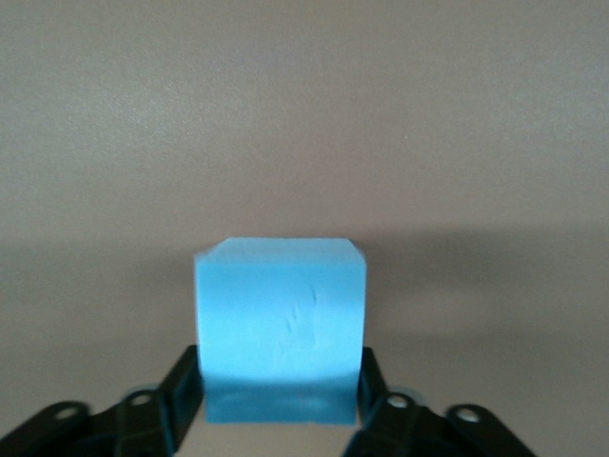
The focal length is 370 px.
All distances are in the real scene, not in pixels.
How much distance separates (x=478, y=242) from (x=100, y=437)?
0.554 ft

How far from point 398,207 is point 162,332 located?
0.133 meters

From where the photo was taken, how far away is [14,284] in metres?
0.183

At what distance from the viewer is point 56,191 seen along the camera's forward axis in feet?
0.579

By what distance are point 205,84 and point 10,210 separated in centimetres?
11.4

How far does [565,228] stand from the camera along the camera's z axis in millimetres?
177

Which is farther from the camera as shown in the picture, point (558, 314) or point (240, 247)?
point (558, 314)

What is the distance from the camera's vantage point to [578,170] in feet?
0.571

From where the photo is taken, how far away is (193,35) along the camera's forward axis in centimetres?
16.7

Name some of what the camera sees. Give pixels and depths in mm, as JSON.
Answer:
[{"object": "blue block", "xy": [281, 328], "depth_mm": 125}]

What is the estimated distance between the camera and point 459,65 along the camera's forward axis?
0.552 ft

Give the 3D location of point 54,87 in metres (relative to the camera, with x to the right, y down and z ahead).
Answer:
(-0.118, -0.067, 0.170)

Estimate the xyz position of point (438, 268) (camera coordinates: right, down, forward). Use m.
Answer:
(0.064, 0.019, 0.180)

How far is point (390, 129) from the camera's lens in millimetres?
172

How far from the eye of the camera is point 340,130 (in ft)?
0.565

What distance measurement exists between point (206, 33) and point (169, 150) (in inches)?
2.20
